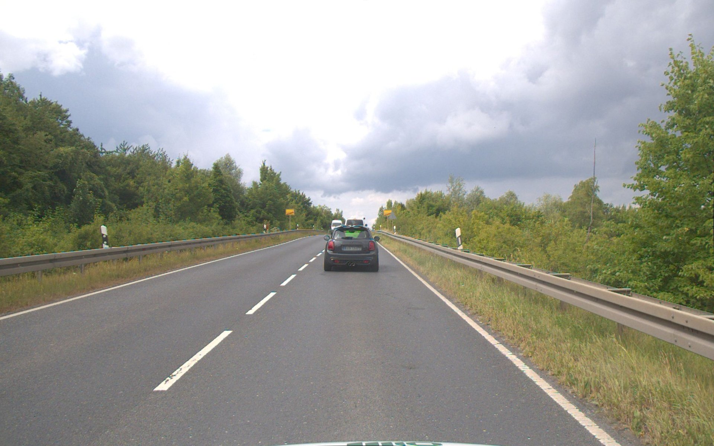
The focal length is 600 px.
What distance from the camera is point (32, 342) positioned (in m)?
7.47

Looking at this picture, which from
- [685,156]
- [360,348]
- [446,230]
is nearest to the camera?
[360,348]

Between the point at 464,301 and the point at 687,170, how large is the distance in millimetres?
4515

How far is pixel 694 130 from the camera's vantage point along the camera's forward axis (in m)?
9.52

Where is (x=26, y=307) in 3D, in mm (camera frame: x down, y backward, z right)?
(1447, -10376, -5818)

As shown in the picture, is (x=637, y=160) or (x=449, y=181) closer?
(x=637, y=160)

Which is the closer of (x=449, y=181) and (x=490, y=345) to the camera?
(x=490, y=345)

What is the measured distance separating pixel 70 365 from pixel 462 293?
25.5 ft

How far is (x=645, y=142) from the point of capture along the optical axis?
11070mm

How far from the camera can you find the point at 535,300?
9863 millimetres

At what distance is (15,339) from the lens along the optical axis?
7.77m

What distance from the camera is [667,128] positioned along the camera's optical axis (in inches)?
414

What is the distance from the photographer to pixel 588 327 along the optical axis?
716 centimetres

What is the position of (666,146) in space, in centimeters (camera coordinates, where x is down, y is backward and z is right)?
(-116, -1001, 506)

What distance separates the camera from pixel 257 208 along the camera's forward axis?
7266 centimetres

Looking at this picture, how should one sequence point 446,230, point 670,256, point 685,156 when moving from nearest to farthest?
point 685,156
point 670,256
point 446,230

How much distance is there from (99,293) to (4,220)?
360cm

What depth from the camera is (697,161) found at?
9673 millimetres

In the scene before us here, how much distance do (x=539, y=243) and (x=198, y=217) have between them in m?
24.9

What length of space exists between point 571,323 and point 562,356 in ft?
5.07

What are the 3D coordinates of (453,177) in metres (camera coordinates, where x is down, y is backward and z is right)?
(-4.71, -70.72, 10.67)

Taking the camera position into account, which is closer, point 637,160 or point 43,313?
point 43,313

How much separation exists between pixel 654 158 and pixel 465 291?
13.9 feet
